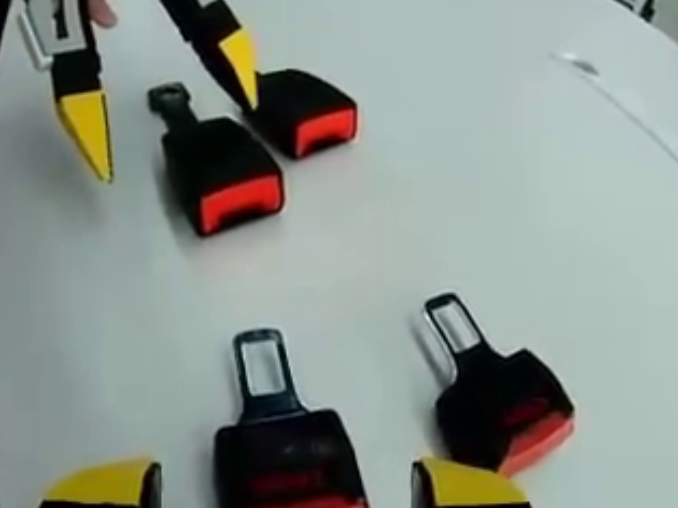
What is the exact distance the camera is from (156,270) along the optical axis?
0.219 m

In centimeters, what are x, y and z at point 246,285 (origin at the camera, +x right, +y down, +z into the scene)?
(-4.6, 1.5, 22.2)

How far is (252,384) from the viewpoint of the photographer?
18.4cm

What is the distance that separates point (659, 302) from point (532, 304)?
0.398 feet

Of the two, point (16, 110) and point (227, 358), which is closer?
point (227, 358)

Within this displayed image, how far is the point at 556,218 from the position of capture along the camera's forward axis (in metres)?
0.297

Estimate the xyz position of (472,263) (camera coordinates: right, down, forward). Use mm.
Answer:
(77, 5, 255)

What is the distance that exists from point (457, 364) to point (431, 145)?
0.181 m

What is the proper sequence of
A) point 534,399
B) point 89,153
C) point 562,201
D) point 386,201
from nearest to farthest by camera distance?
point 534,399 < point 89,153 < point 386,201 < point 562,201

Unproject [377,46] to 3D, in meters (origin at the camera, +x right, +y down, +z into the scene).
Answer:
(0.044, -0.208, 0.427)

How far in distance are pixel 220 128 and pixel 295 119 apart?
46 millimetres

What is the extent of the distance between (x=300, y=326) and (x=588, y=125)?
375 mm

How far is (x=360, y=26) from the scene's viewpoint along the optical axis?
1.492 ft

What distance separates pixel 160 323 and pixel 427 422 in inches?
5.16

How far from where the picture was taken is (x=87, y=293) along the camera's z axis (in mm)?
203

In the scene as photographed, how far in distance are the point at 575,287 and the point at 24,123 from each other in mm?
411

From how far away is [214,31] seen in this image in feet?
0.697

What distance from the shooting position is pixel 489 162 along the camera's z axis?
12.73 inches

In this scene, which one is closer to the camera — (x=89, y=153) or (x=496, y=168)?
(x=89, y=153)

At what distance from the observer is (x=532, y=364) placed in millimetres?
188

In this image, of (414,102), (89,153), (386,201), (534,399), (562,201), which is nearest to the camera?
(534,399)

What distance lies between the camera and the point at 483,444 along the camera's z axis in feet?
0.549

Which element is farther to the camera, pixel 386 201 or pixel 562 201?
pixel 562 201
